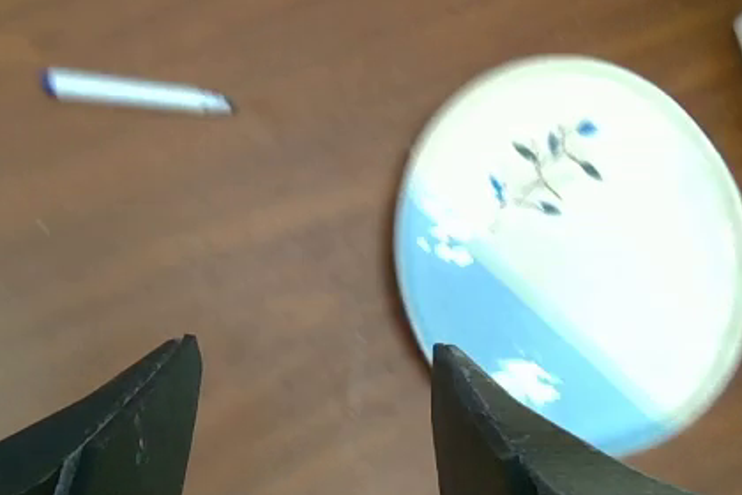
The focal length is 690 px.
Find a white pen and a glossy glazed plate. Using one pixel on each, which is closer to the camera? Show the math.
White pen: pixel (69, 85), depth ≈ 31.7 cm
Glossy glazed plate: pixel (573, 232), depth ≈ 36.2 cm
Depths: 31.7 < 36.2
Closer: white pen
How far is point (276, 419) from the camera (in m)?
0.321
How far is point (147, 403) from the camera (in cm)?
10.8
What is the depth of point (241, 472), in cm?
31.4
